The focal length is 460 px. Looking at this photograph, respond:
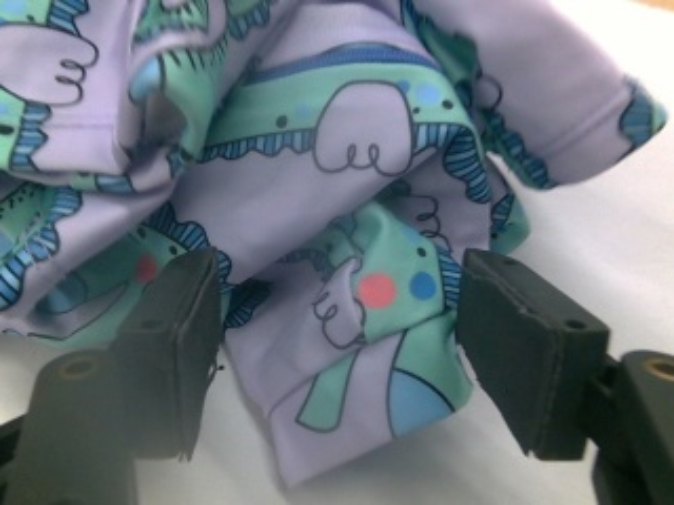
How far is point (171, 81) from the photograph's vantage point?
7.8cm

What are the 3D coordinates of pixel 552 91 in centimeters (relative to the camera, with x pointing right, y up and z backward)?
(5.1, 3.9, -11.4)

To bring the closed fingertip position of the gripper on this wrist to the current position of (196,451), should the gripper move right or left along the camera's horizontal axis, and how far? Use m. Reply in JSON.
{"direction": "left", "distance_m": 0.036}

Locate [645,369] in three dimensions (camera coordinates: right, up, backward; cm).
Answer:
(4.2, -1.6, -6.5)

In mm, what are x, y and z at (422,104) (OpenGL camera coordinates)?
(17, 30, -93)

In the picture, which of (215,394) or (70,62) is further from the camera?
(215,394)

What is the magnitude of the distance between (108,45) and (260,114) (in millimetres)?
34

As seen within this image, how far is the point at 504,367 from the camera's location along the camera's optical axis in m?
0.08

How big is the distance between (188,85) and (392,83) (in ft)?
0.14

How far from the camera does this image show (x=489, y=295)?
84 mm

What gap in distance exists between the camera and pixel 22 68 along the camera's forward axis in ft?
0.28

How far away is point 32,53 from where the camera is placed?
8.5 cm

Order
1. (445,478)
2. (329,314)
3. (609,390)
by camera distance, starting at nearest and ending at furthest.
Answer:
1. (609,390)
2. (329,314)
3. (445,478)

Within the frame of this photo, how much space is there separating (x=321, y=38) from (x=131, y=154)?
0.05 m

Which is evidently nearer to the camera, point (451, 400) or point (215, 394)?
point (451, 400)

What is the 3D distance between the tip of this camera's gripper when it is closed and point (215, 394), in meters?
0.05

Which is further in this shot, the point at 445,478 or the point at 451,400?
the point at 445,478

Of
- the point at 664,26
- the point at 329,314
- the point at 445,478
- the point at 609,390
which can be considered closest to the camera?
the point at 609,390

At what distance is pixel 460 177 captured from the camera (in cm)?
9.7

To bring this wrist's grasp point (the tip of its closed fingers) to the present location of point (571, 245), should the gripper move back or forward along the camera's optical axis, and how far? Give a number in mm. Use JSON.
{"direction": "forward", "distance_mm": 54}

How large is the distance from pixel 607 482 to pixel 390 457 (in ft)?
0.20

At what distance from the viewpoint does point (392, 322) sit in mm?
91

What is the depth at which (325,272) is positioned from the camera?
97mm

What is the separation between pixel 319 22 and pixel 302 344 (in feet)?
0.22

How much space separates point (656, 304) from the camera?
0.15 m

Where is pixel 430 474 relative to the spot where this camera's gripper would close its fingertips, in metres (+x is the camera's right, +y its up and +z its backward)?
(0.024, -0.047, -0.002)
